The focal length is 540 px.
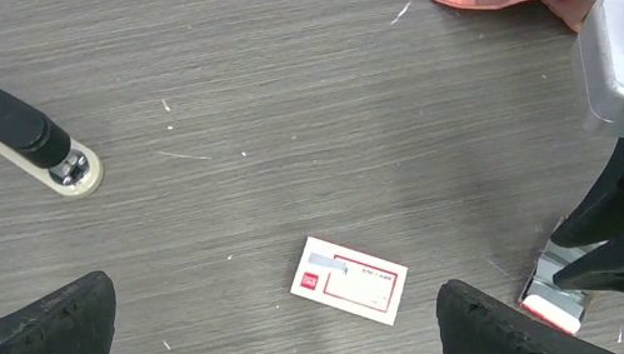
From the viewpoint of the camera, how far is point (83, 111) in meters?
0.380

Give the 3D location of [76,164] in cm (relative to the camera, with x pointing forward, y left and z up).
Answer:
(35.5, 15.8, 0.8)

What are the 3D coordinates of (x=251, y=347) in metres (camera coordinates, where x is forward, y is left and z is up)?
(0.339, 0.039, -0.110)

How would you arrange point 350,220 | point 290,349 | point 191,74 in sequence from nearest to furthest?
1. point 290,349
2. point 350,220
3. point 191,74

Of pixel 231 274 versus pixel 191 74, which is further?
pixel 191 74

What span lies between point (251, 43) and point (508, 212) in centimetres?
21.7

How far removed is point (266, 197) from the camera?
1.211 feet

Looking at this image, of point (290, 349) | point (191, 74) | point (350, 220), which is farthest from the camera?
point (191, 74)

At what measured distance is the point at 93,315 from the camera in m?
0.125

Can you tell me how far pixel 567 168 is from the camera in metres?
0.388

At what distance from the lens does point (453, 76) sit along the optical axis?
40.3 centimetres

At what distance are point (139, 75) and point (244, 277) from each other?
0.541ft

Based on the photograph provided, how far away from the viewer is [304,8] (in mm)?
413

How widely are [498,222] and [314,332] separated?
146mm

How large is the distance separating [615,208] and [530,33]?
192 millimetres

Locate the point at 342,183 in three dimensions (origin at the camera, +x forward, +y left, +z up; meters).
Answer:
(0.375, -0.020, -0.005)

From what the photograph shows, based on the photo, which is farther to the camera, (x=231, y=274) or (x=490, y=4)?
(x=490, y=4)

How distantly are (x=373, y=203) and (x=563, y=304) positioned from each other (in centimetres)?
13.8

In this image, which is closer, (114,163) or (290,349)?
(290,349)

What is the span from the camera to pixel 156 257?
35.3cm

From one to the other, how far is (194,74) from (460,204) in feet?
0.686

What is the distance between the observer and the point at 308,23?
1.345 feet

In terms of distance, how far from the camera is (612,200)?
263mm
